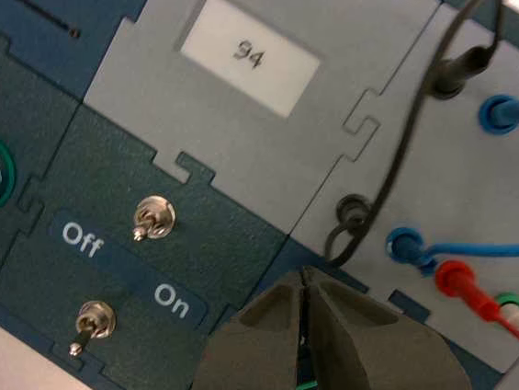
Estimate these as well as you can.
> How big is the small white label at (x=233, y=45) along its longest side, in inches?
1.9 in
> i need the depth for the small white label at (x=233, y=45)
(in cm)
14.5 cm
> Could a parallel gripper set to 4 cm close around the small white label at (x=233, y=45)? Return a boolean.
true
